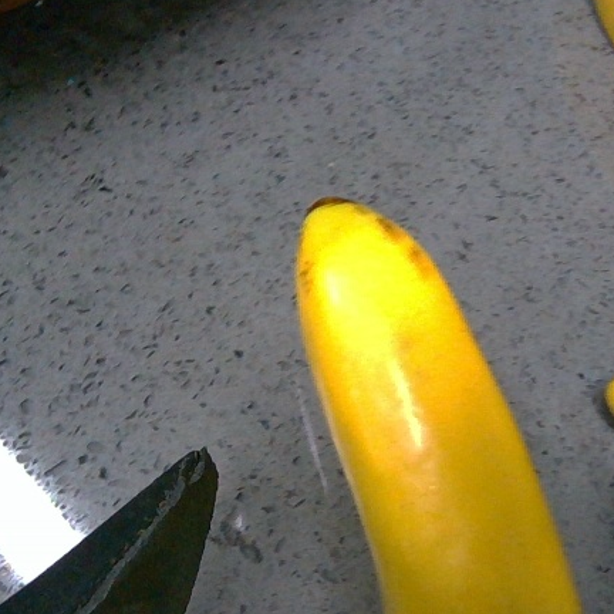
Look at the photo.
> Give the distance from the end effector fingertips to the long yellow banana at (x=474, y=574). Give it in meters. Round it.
Roughly 0.02 meters.
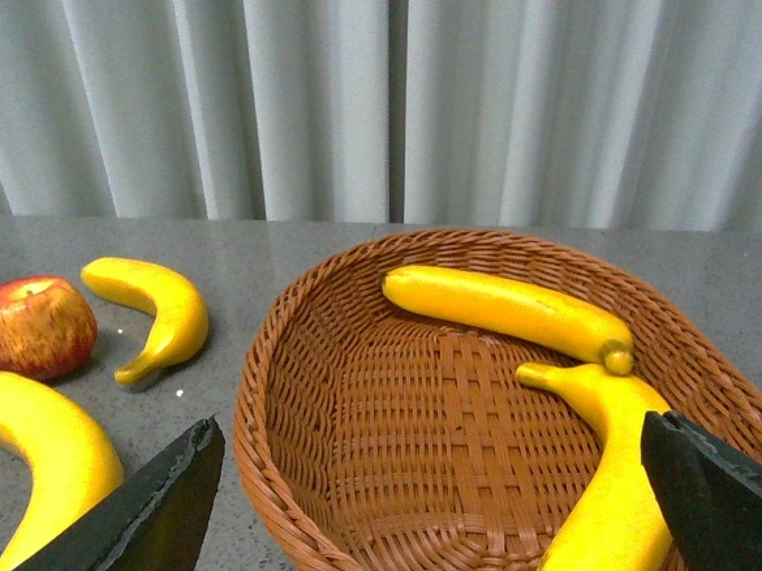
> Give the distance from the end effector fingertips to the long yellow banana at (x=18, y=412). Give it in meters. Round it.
Roughly 0.28 meters.
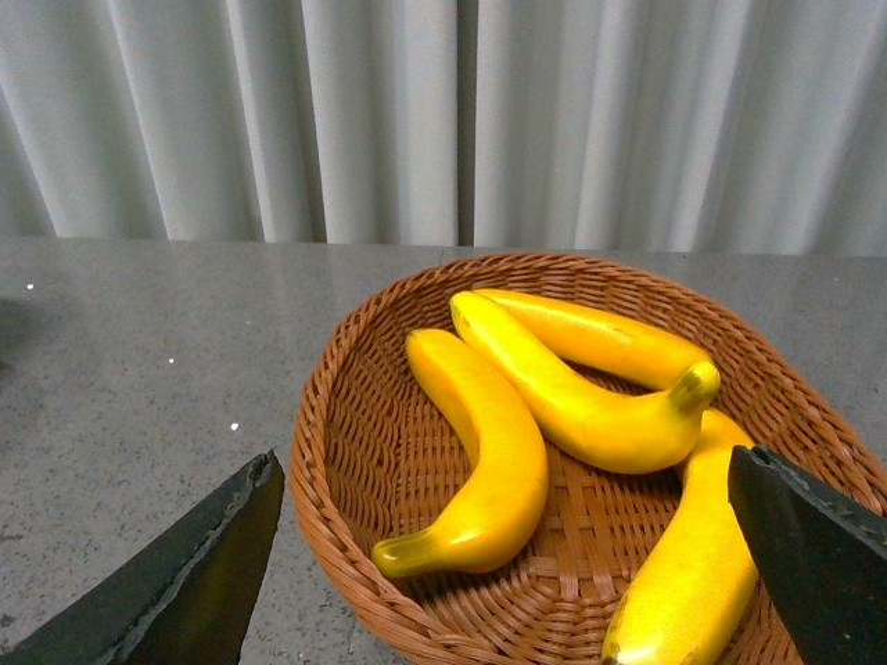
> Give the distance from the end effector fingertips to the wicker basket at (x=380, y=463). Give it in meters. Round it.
Roughly 0.21 meters.
